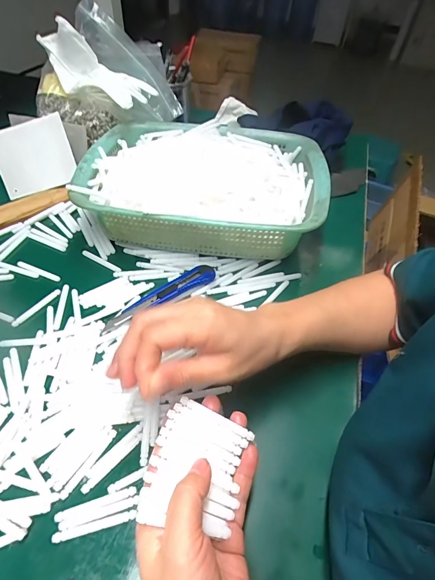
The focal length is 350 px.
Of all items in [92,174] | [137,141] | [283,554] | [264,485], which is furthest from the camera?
[137,141]

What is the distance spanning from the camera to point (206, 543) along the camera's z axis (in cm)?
18.9

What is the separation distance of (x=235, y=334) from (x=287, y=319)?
0.064m

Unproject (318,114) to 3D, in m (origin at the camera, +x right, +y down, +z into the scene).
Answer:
(0.149, -0.258, 0.510)

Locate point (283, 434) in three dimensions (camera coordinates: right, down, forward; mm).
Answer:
(59, 128, 307)

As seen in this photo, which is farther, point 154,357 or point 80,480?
point 80,480

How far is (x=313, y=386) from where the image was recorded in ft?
1.121

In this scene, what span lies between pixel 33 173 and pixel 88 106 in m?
0.122

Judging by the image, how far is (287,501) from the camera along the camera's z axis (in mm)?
271

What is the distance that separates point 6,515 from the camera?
0.251m

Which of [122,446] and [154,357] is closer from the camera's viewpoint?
[154,357]

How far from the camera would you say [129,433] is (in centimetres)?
29.6

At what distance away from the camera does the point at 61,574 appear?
0.235 meters

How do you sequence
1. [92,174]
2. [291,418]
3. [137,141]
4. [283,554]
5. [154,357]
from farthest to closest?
[137,141] > [92,174] > [291,418] > [283,554] > [154,357]

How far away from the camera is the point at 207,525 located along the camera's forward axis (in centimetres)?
21.2

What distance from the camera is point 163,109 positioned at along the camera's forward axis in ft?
1.716

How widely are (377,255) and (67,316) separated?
599 mm

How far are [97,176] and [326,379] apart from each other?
34.9 cm

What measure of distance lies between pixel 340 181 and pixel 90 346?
17.27 inches

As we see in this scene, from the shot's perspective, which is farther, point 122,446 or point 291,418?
point 291,418

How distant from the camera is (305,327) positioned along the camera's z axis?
0.932ft

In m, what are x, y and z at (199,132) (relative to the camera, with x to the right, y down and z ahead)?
(-0.026, -0.221, 0.484)

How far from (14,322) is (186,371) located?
229 millimetres
